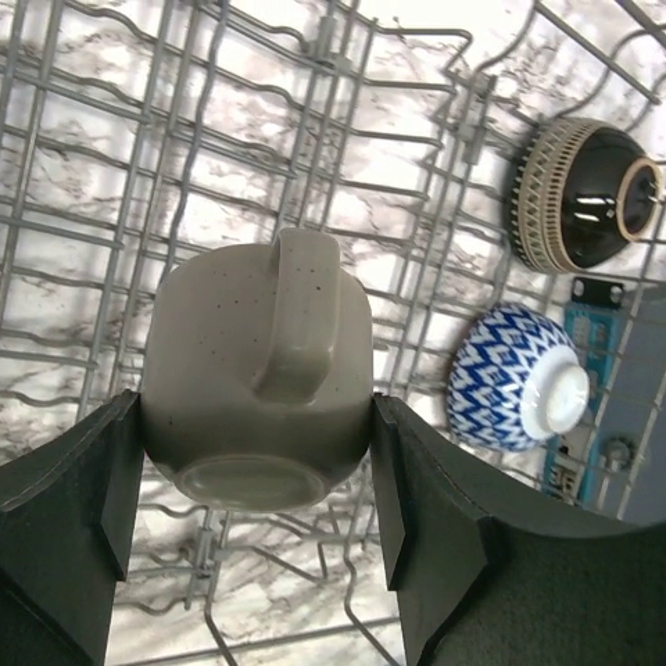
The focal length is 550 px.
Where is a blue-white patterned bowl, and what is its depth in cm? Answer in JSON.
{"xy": [518, 382], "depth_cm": 36.5}
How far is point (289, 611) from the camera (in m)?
0.384
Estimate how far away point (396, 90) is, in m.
0.327
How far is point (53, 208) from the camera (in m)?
0.246
